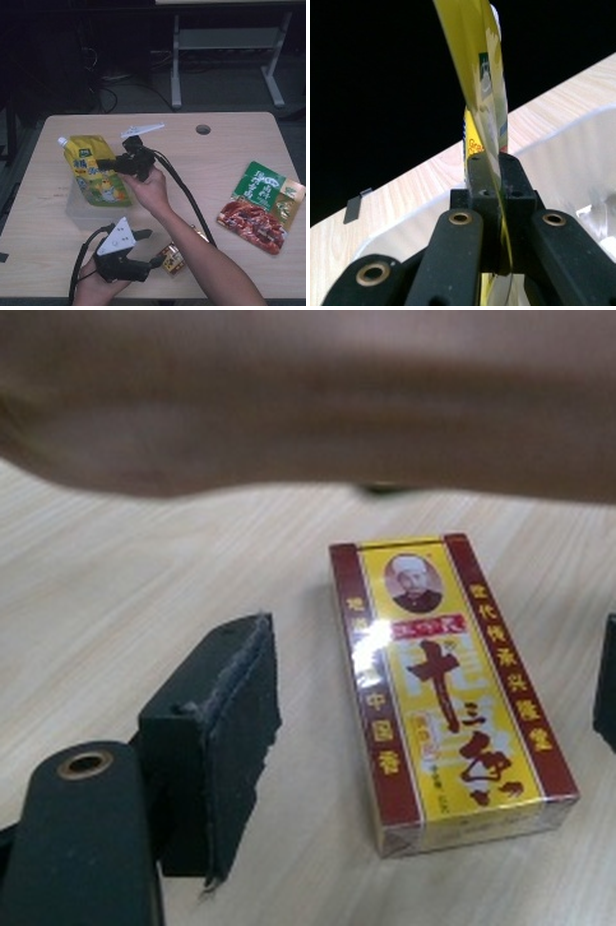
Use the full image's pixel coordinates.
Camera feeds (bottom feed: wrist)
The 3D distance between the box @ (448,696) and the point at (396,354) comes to 0.114 m.
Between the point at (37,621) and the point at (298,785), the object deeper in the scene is the point at (37,621).
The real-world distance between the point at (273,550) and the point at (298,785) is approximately 0.118 m.
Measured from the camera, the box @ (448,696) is 0.174 m away.
